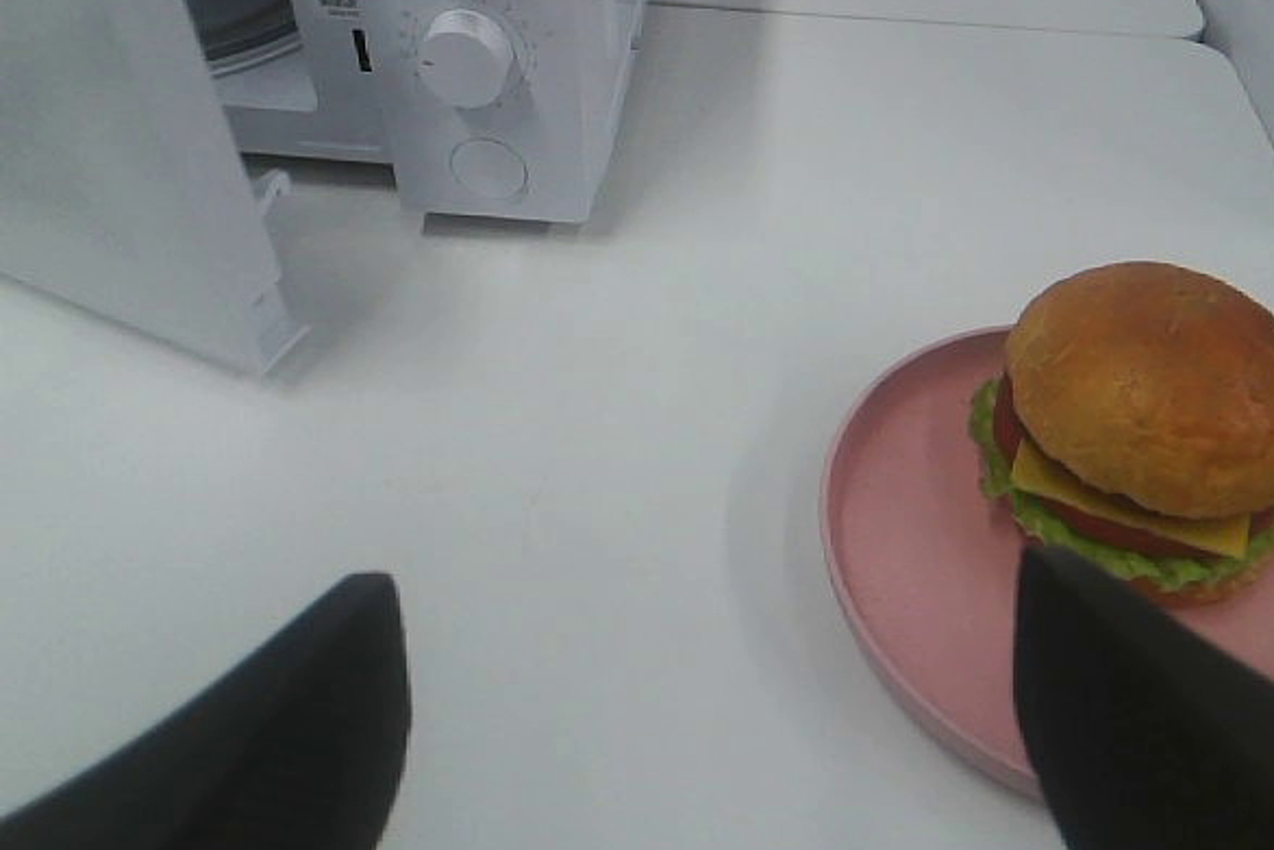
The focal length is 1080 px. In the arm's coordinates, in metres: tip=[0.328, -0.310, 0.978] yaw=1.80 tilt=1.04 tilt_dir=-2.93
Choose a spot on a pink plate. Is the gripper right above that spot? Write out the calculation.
Pink plate: at (914, 518)
Spot straight below the gripper: below the picture
Offset right in the picture ≈ 0.093 m
Offset up in the picture ≈ 0.171 m
Picture right, in the arm's axes = (cos(yaw), sin(yaw)) = (cos(1.80), sin(1.80)) = (-0.227, 0.974)
Picture up, in the arm's axes = (-sin(yaw), cos(yaw)) = (-0.974, -0.227)
Move = offset right × picture right + offset up × picture up = 0.093 × (-0.227, 0.974) + 0.171 × (-0.974, -0.227) = (-0.188, 0.052) m
New position = tip + move = (0.328, -0.310) + (-0.188, 0.052) = (0.140, -0.258) m
Distance to move = √((-0.188)² + 0.052²) = 0.195 m
Lined up (within 0.02 m)? 0.195 ≥ 0.02, so no
